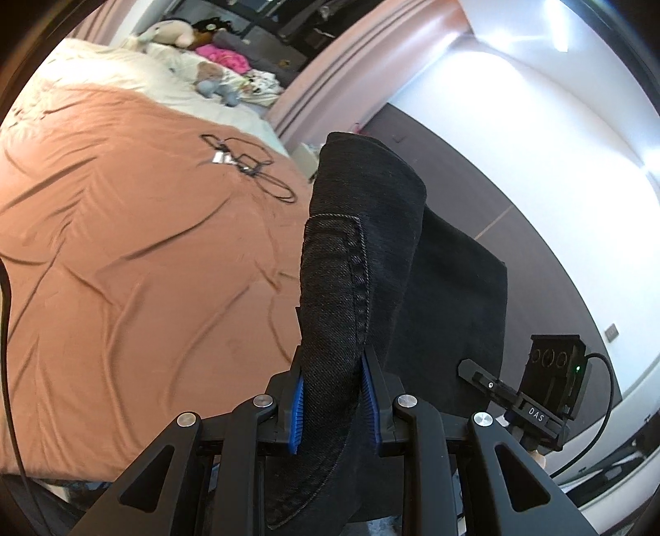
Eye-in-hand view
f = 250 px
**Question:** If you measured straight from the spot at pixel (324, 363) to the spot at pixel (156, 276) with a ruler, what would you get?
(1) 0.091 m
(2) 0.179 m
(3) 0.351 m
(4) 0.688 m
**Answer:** (3)

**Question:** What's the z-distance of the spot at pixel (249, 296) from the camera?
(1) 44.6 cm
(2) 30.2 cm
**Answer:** (1)

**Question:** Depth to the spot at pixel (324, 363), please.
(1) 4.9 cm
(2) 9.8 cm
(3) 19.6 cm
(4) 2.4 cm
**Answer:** (2)

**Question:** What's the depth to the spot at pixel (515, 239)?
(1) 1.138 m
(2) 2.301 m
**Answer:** (1)

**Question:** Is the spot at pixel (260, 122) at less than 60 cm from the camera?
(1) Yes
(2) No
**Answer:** (2)

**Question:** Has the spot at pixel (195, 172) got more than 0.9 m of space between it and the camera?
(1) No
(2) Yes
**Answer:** (1)

